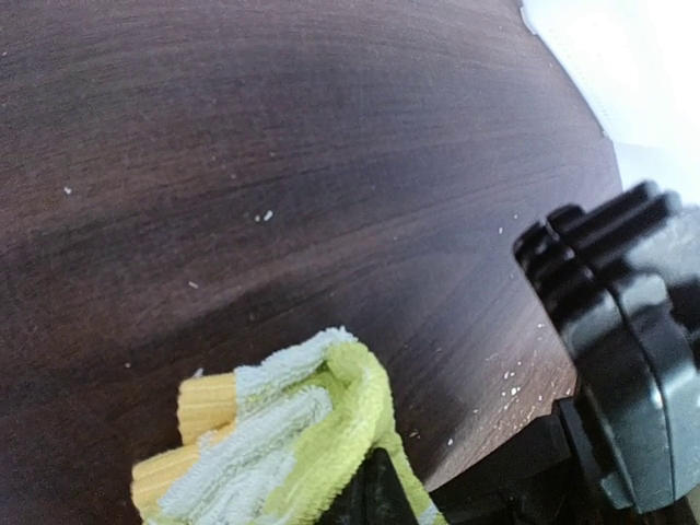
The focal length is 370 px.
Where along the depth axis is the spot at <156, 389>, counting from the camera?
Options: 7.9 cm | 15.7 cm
7.9 cm
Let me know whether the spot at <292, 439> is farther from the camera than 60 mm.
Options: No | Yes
Yes
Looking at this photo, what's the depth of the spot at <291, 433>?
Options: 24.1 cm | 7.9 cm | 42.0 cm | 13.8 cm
7.9 cm
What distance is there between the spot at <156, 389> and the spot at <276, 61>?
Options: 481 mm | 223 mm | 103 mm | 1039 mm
103 mm
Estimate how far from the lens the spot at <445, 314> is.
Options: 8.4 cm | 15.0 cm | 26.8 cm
15.0 cm
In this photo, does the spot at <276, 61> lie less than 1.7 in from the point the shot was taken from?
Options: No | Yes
No
